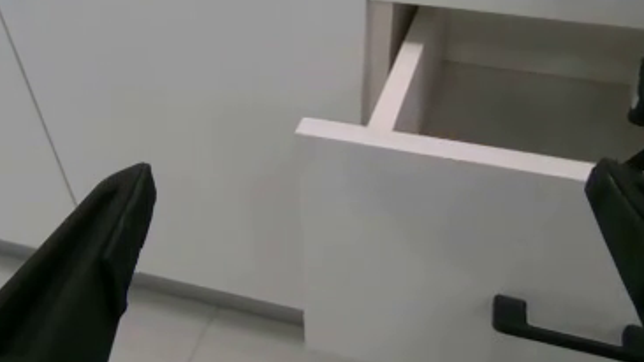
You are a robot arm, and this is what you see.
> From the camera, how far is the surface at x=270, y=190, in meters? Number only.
0.624
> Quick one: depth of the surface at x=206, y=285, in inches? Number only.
29.4
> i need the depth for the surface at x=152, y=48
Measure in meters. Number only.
0.565
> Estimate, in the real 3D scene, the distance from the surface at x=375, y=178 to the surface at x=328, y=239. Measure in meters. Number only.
0.056
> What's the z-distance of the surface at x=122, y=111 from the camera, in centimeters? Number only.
61.9
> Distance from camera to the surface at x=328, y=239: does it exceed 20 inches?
No.
